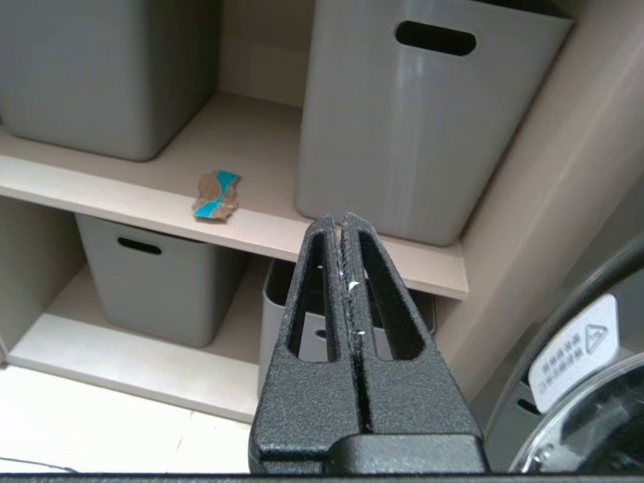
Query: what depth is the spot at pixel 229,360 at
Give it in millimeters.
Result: Approx. 894 millimeters
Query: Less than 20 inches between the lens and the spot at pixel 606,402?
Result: Yes
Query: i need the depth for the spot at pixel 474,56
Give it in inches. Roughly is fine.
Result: Approx. 17 inches
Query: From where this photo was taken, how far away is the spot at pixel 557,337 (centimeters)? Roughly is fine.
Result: Approx. 33 centimeters
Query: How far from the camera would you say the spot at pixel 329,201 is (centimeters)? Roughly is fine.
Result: Approx. 58 centimeters
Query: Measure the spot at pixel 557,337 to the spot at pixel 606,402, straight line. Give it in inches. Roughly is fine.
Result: Approx. 2 inches
